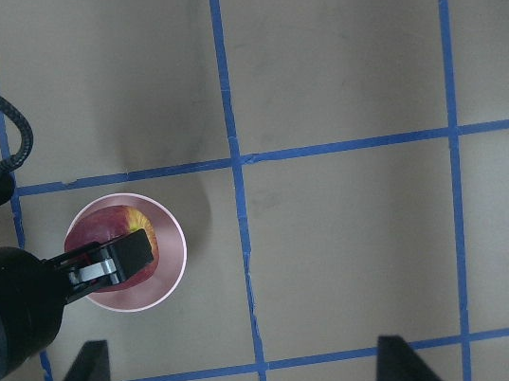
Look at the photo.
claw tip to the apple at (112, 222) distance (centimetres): 26.7
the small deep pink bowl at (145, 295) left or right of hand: left
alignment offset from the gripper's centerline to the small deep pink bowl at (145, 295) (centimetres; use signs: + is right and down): -7.7, 7.7
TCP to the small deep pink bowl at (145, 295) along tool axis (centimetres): 27.5
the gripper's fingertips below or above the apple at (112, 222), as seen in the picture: below
